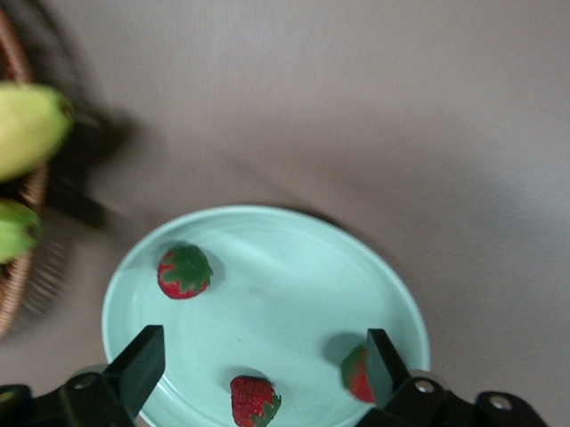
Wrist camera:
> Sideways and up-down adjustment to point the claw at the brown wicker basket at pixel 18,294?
Left by 153 mm / up by 12 mm.
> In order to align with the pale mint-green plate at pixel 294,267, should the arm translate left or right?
Right.
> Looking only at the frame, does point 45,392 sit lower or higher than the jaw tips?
Lower.
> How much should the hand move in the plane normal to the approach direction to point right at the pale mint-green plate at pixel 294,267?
Right by 14 mm / up by 28 mm.
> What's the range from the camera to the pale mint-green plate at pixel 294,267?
209 mm.
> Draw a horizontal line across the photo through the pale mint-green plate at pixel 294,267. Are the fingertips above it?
No.
